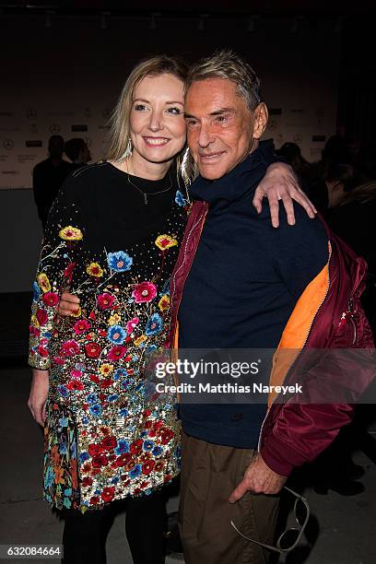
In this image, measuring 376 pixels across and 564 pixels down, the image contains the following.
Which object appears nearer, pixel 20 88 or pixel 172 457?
pixel 172 457

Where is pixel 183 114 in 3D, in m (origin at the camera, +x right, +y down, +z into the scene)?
(-0.01, -0.49, 1.60)

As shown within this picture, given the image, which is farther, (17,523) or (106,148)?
(17,523)

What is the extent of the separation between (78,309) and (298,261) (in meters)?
0.67

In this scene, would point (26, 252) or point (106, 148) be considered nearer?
point (106, 148)

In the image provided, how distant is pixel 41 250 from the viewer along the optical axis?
1.67m

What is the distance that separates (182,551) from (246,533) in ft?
2.80

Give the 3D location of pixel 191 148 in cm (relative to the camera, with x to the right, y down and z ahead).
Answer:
(1, -38, 154)

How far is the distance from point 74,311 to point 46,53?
5.87m

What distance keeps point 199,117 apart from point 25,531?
185 cm

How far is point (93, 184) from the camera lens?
163 cm

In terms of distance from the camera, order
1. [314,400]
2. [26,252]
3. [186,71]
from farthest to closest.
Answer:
[26,252] > [186,71] > [314,400]

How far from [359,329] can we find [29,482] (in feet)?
6.41

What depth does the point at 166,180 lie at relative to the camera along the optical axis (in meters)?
1.75

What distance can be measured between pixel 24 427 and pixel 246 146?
231 centimetres

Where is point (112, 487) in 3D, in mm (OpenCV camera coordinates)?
(-237, 648, 1718)

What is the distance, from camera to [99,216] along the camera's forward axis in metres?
1.62

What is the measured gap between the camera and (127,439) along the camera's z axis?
5.60ft

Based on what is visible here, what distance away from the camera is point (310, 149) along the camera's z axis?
7477 mm

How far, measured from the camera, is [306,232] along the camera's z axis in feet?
4.31

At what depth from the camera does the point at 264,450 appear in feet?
4.44

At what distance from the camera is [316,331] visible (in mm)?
1309

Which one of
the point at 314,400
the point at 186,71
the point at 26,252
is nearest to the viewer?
the point at 314,400
